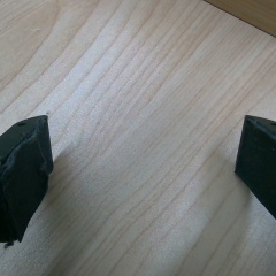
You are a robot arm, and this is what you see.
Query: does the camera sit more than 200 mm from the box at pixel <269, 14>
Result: No
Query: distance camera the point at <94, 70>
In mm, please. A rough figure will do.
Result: 122 mm
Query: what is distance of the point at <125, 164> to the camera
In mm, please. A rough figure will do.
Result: 102 mm
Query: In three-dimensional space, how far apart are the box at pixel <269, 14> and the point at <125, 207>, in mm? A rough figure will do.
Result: 119 mm
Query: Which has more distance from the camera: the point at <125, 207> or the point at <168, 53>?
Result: The point at <168, 53>
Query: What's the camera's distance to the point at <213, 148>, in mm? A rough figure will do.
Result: 107 mm
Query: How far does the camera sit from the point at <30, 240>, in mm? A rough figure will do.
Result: 89 mm
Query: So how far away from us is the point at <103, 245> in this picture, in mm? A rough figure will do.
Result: 89 mm
